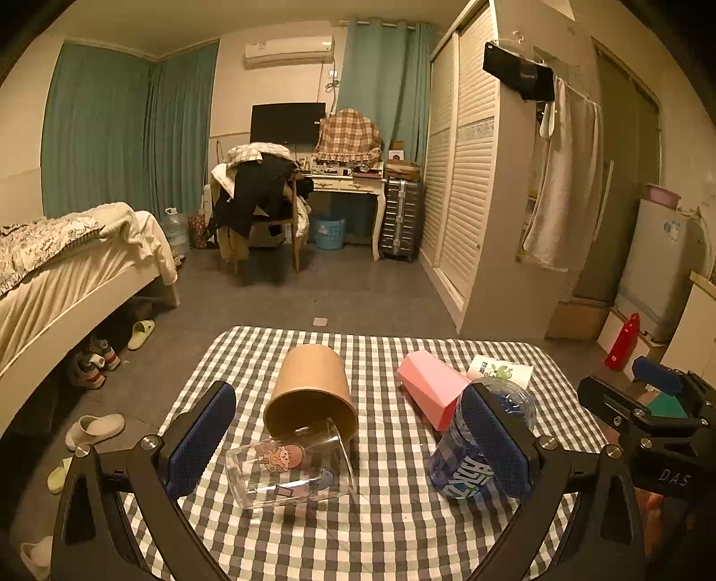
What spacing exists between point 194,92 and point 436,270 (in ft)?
10.551

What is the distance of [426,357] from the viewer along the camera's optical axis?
31.7 cm

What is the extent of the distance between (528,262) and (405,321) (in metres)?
0.739

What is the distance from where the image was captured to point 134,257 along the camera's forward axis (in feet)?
3.296

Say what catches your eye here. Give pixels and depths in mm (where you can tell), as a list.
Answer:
- bed (67, 277)
- wardrobe (470, 178): 1374 mm
- checkered table (394, 528): 175 mm
- brown paper cup (311, 391): 217 mm

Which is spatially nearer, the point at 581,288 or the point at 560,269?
the point at 560,269

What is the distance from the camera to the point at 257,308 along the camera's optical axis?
149.9 cm

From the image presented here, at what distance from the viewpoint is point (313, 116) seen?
214.0cm

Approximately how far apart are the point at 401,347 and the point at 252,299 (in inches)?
52.97

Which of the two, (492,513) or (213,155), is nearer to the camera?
(492,513)

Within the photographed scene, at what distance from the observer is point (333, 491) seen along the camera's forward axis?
173mm

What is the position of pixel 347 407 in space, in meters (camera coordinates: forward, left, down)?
(0.234, 0.000, 0.091)

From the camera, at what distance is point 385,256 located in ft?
7.936

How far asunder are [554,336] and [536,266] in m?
0.564

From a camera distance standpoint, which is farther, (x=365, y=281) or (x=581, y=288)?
(x=365, y=281)

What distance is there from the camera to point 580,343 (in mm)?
1337

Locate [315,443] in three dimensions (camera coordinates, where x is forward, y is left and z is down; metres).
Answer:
(0.189, 0.024, 0.104)

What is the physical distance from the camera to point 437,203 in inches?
77.11
